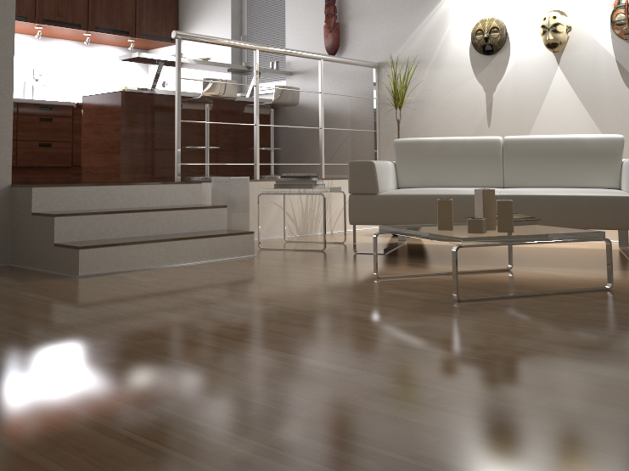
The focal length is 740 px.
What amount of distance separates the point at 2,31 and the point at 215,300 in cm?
220

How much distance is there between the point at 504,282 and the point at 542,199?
90cm

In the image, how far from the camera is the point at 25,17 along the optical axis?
716 centimetres

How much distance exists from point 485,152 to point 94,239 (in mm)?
2565

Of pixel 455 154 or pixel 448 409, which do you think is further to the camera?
pixel 455 154

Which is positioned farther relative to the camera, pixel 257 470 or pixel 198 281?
pixel 198 281

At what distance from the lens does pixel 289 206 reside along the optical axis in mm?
5902

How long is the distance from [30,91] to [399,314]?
20.3ft

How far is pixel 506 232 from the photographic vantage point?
129 inches

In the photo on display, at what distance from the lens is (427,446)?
4.97 feet

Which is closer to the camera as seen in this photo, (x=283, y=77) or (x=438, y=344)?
(x=438, y=344)

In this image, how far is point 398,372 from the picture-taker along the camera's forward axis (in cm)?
204

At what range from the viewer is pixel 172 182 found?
4727 mm

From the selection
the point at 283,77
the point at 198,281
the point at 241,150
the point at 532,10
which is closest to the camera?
the point at 198,281

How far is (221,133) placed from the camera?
7005mm

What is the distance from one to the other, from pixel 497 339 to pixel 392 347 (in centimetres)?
35

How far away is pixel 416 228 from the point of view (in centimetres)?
351

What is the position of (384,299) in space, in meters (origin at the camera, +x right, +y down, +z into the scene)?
(0.28, 0.25, 3.10)

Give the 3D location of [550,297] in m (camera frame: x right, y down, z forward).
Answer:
(0.96, 0.24, 3.17)

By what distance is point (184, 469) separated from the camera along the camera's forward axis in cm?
139

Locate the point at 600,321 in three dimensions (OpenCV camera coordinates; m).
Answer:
(0.98, 0.28, 2.70)

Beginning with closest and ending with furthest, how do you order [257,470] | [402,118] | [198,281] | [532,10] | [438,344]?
[257,470] → [438,344] → [198,281] → [532,10] → [402,118]

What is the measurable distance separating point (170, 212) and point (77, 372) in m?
2.48
